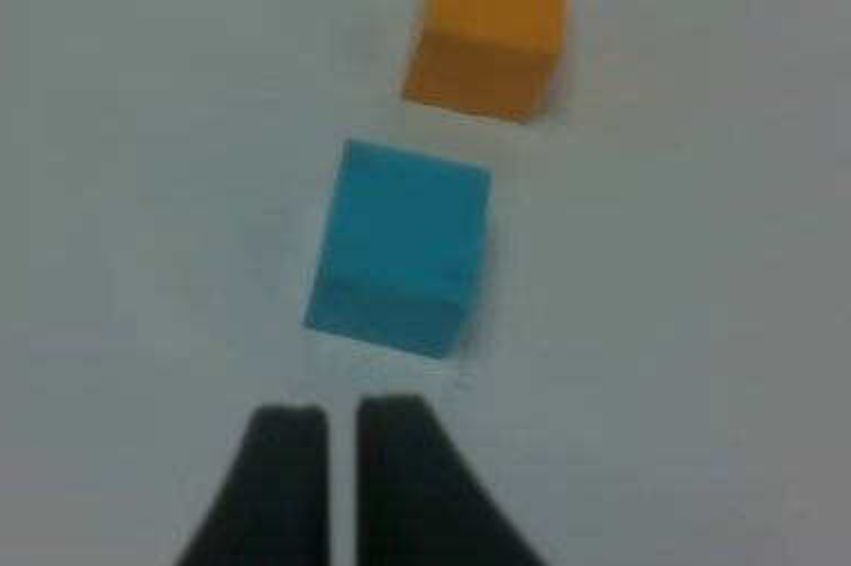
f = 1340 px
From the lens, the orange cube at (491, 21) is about 15.1 inches away.
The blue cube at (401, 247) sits 9.0 inches from the gripper's fingertips.
